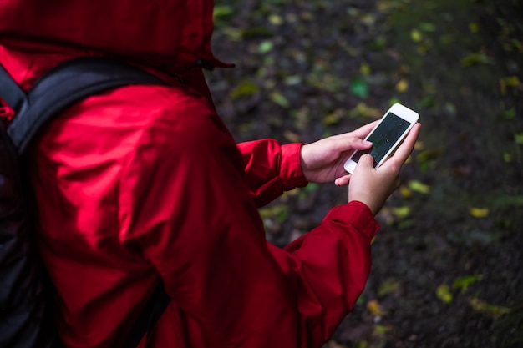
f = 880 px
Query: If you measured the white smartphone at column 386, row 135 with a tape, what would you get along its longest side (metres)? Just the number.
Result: 0.11
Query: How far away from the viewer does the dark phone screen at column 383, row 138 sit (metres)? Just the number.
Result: 1.12
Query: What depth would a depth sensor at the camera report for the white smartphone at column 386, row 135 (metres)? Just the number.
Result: 1.12
